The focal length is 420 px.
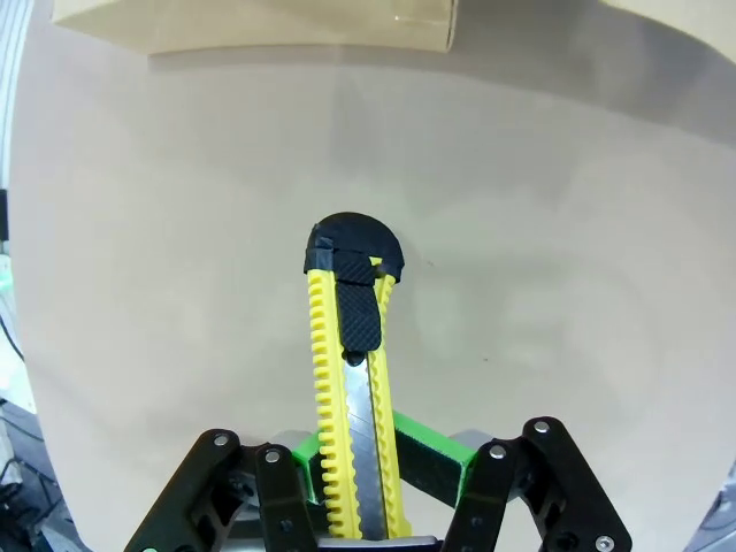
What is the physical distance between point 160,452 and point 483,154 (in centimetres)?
29.3

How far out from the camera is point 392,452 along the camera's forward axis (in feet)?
0.351

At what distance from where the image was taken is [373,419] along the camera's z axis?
11.1cm

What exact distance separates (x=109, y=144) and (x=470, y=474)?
0.267 meters

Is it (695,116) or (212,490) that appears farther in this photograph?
(695,116)

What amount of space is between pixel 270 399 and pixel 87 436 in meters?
0.194

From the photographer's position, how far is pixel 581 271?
0.196 m

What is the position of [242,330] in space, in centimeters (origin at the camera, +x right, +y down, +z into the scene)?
(-7.3, 2.6, 23.3)

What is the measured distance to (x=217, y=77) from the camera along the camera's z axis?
20.2cm

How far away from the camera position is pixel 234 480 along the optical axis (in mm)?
101

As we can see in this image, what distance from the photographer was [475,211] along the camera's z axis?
198mm

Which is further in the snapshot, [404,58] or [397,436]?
[404,58]

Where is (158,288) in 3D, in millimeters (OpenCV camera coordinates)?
(-130, 2, 236)

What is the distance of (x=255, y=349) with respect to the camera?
9.19 inches

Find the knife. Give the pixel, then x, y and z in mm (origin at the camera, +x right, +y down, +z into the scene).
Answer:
(354, 403), at (-4, 33, 112)

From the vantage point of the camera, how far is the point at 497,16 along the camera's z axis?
0.569 ft

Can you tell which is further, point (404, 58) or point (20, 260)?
point (20, 260)

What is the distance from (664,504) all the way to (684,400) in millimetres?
89
